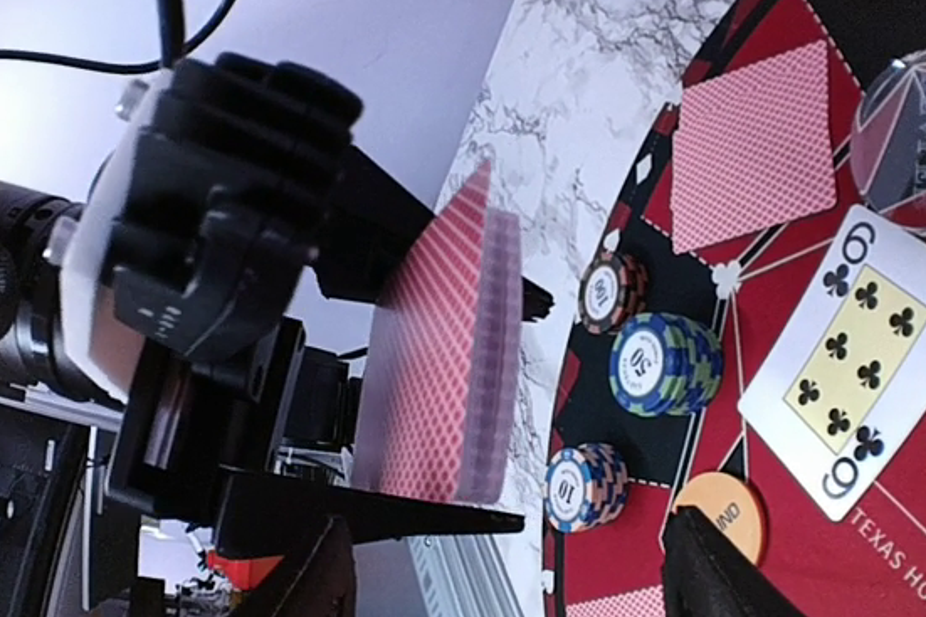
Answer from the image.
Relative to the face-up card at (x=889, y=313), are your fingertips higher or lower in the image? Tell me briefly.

The fingertips are lower in the image.

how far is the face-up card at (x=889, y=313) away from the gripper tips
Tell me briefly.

I'd put it at 5.5in.

